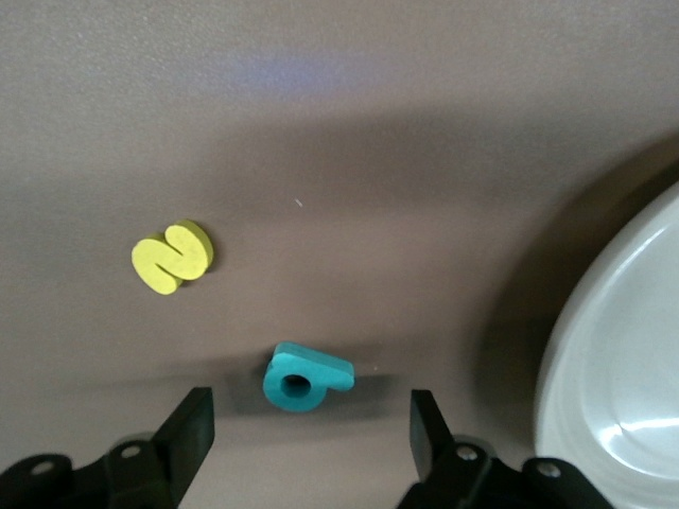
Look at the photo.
In camera coordinates, the spot at (30, 162) has a depth of 12.9 cm.
The spot at (251, 117) lies at roughly 12.7 cm from the camera.
The camera sees the spot at (458, 109) at a depth of 12.8 cm.
Checking the spot at (609, 174) against the spot at (526, 352), the one with less depth is the spot at (609, 174).
